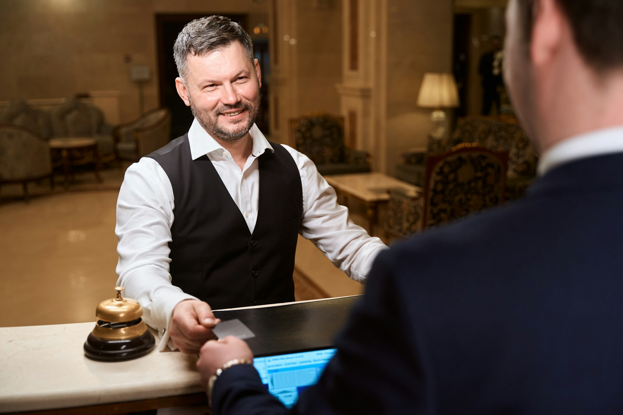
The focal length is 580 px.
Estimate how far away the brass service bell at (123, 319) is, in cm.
116.4
